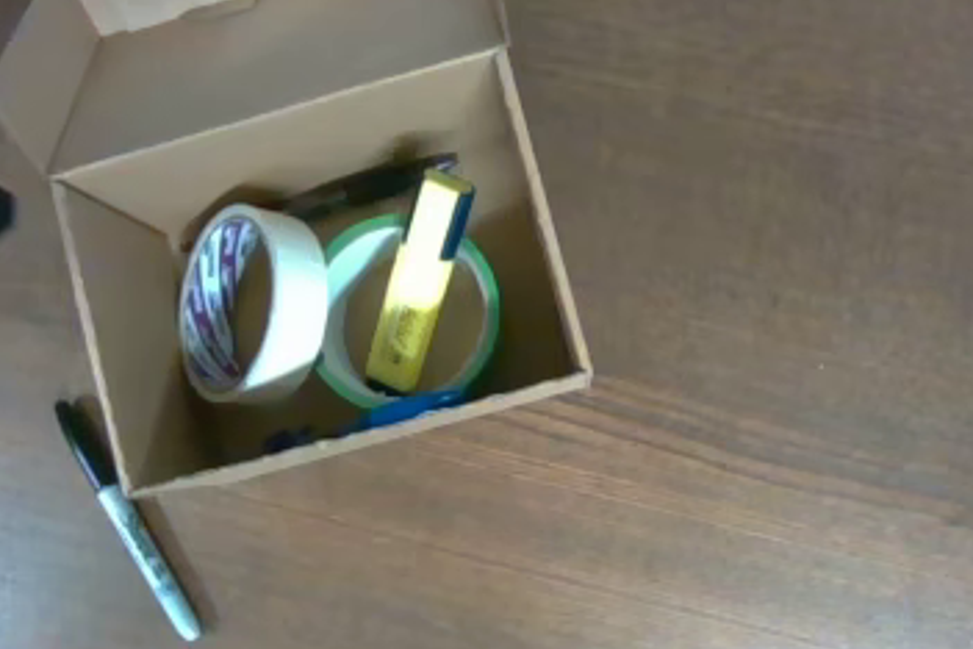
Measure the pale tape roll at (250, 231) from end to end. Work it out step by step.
Real size ≈ 8.4 cm
Edges: (252, 206), (252, 400)
Apparent size = 400 − 206 = 194 px
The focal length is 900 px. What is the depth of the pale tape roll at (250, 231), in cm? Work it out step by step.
Depth = focal length × real size / apparent size = 900 × 8.4 / 194 = 39.0 cm
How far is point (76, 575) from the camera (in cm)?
45.5
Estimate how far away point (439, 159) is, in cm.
43.7
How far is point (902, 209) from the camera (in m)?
0.447
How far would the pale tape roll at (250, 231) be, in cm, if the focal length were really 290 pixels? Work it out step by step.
Depth = focal length × real size / apparent size = 290 × 8.4 / 194 = 12.6 cm
